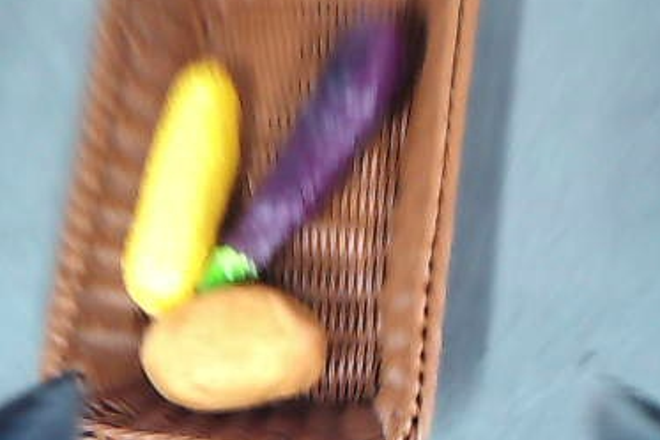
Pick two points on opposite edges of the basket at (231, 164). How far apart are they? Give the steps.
Real size ≈ 19.1 cm
Edge pixels: (77, 147), (457, 190)
Apparent size = √((457 - 77)² + (190 - 147)²) = 382 px
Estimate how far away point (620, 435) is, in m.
0.105
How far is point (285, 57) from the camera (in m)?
0.456
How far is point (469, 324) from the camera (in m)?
0.426
